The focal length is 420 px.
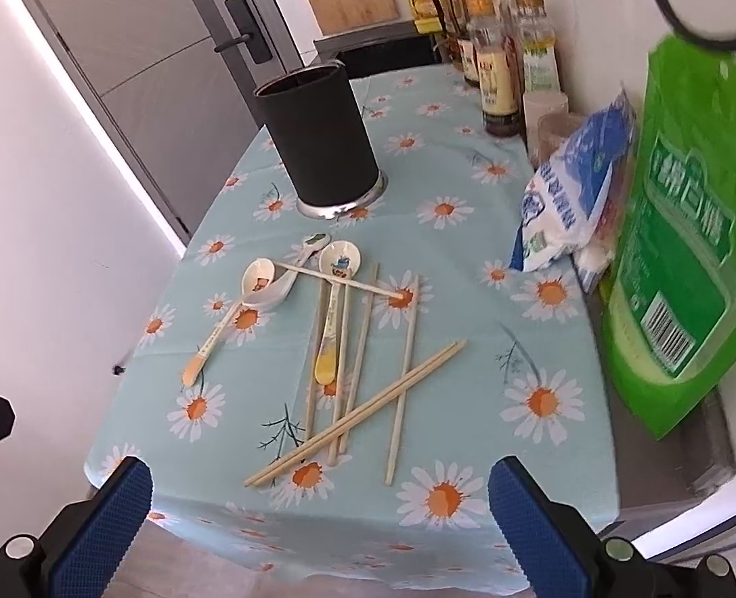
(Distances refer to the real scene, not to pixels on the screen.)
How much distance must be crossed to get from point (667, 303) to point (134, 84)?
179.5 cm

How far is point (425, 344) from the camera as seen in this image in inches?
13.19

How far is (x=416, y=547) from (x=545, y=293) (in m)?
0.232

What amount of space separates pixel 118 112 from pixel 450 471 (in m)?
1.837

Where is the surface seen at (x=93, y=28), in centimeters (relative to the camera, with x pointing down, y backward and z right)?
(-111.5, -110.0, -100.1)

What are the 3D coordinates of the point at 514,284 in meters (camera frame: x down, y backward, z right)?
(-0.015, -0.353, 0.130)

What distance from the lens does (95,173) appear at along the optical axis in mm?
1472

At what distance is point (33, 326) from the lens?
3.904 feet

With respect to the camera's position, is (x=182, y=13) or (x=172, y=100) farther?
(x=172, y=100)

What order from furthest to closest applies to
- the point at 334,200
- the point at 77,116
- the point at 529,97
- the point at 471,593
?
the point at 77,116 → the point at 471,593 → the point at 334,200 → the point at 529,97

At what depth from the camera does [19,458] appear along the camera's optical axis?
1.044 meters

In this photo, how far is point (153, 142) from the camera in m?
1.539

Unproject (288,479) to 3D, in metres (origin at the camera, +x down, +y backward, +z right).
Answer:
(0.132, -0.280, -0.056)

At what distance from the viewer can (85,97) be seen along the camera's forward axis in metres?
1.328

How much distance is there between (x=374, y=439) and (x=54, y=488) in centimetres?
164.5

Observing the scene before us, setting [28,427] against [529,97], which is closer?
[529,97]

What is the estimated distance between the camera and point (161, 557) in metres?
1.086

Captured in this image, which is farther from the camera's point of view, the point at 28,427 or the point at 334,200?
the point at 28,427

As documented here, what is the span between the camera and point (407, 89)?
73.9 cm

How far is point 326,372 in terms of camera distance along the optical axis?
33.2 cm

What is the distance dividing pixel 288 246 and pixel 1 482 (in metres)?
1.474

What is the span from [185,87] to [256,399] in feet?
4.925

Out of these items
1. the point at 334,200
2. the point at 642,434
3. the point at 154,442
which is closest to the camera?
the point at 642,434
